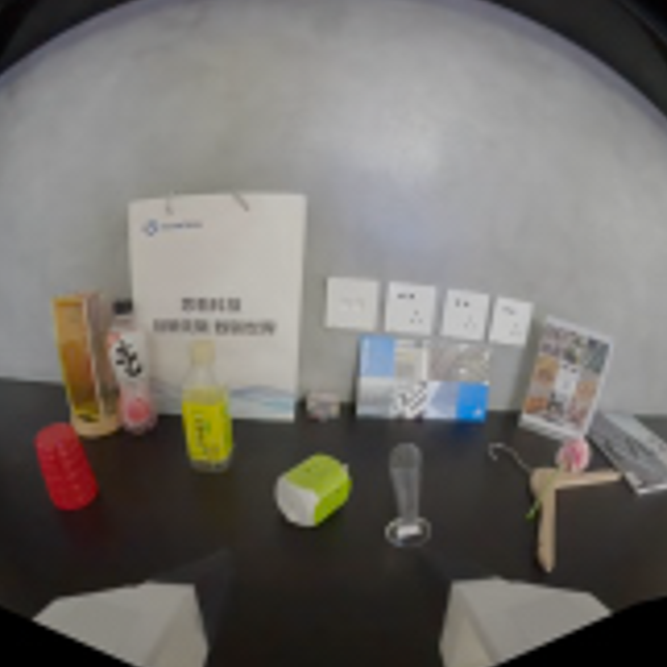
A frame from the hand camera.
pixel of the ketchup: ketchup not found
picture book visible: yes
